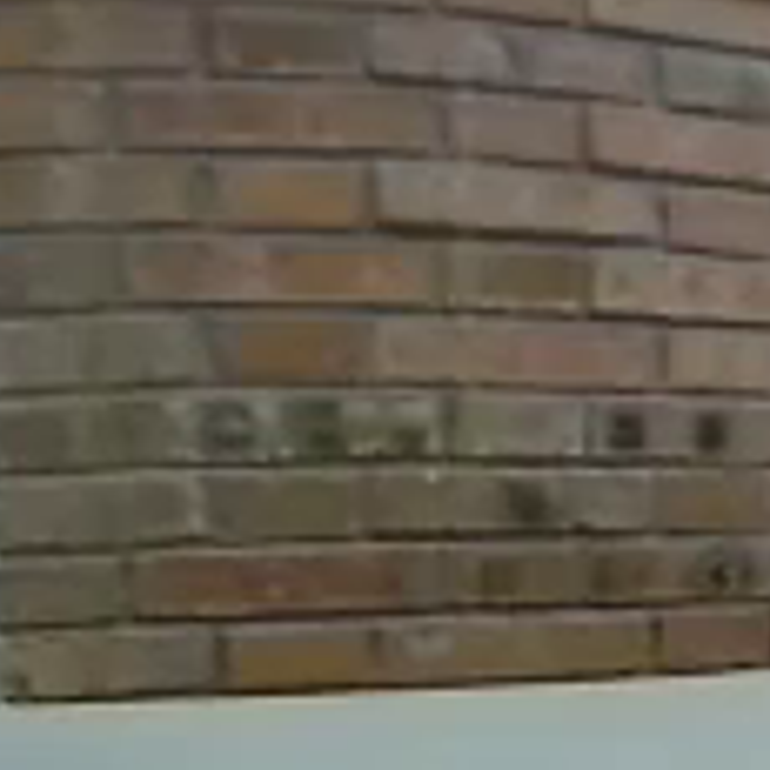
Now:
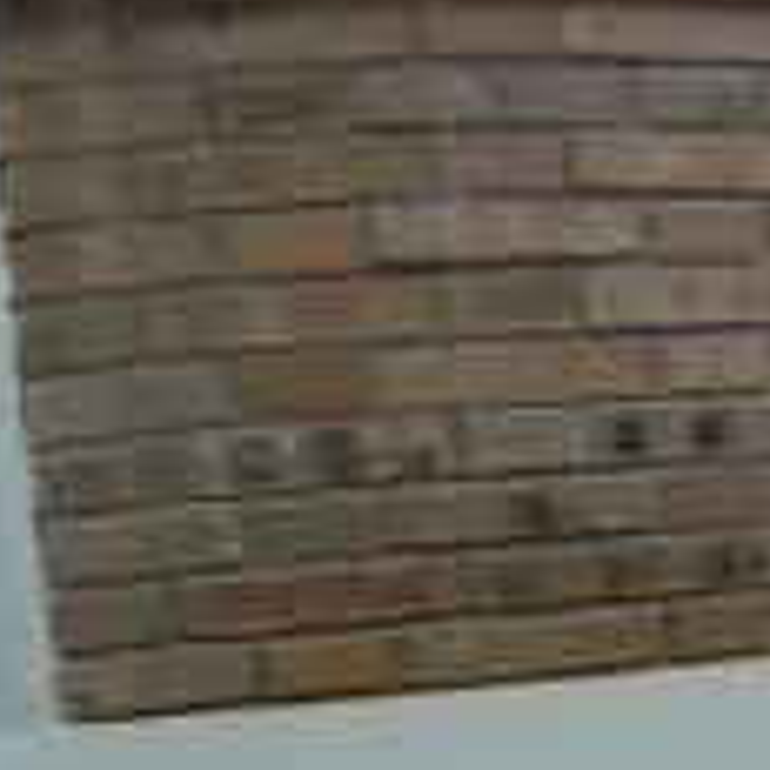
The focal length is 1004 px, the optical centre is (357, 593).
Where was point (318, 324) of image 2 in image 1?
[309, 282]
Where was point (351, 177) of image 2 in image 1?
[356, 127]
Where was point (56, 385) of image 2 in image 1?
[15, 325]
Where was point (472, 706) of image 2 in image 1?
[475, 705]
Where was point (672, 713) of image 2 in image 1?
[699, 722]
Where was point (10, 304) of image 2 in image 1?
out of view
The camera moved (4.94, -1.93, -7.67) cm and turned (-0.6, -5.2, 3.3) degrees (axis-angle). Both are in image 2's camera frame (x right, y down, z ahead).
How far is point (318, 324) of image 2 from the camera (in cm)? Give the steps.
Match in image 1: (309, 282)
Lens distortion: small
With the camera's turn undone = (309, 282) rotated by (0.6, 5.2, -3.3) degrees = (382, 271)
Shift in x = 382 - 318 = 64 px
Pixels from centre = 382 - 357 = 25 px
Depth = (focal length * move right - pixels from centre * move ahead) / shift = (1004 * 4.94 - 25 * (-7.67)) / 64 = (4959.76 - (-191.75)) / 64 = 5151.51 / 64 = 80.5 cm
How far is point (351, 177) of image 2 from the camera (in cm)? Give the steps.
Match in image 1: (356, 127)
Lens distortion: too large to triangulate
Depth by eye ~ 79.8 cm
